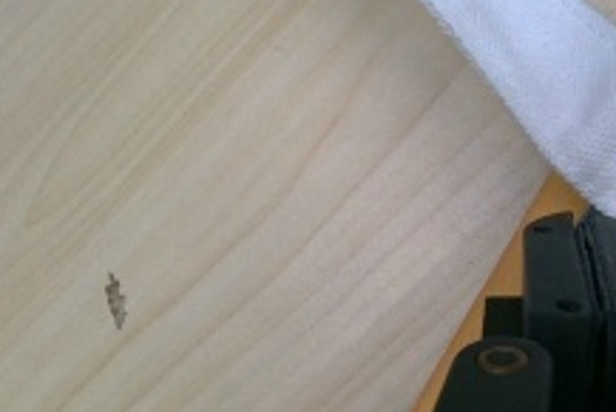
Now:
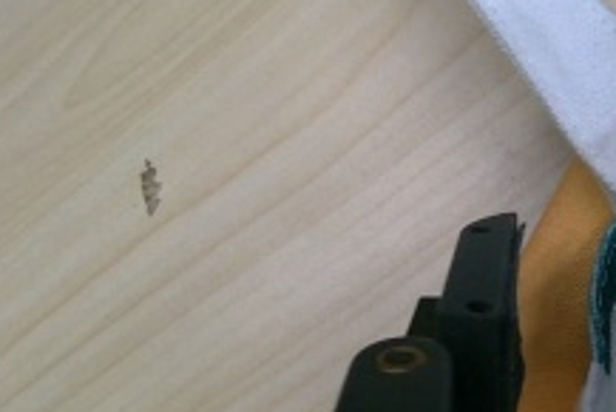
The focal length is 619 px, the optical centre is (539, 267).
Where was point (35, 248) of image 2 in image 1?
[13, 370]
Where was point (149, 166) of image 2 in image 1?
[112, 279]
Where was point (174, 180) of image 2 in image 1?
[138, 292]
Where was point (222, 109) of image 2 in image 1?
[177, 214]
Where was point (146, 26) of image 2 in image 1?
[94, 136]
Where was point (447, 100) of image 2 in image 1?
[396, 186]
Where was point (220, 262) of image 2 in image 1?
[191, 372]
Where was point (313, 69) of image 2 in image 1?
[261, 165]
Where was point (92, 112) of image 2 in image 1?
[52, 228]
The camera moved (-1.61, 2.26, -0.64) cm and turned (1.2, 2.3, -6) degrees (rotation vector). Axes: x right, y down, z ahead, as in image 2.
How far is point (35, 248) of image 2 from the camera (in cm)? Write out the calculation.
Match in image 1: (13, 370)
Lens distortion: too large to triangulate
Estimated depth ≈ 17.8 cm
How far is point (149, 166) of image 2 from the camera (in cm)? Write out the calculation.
Match in image 1: (112, 279)
Lens distortion: small
Without the rotation = (112, 279) rotated by (-1.2, -2.3, 6) degrees = (75, 245)
Disparity in y = 245 − 166 = 79 px
Pixels from centre = 245 − 267 = -22 px
Depth = (focal length × move down − pixels from centre × move ahead) ÷ disparity = (619 × 2.26 − (-22) × (-0.64)) ÷ 79 = (1398.94 − 14.08) ÷ 79 = 1384.86 ÷ 79 = 17.5 cm
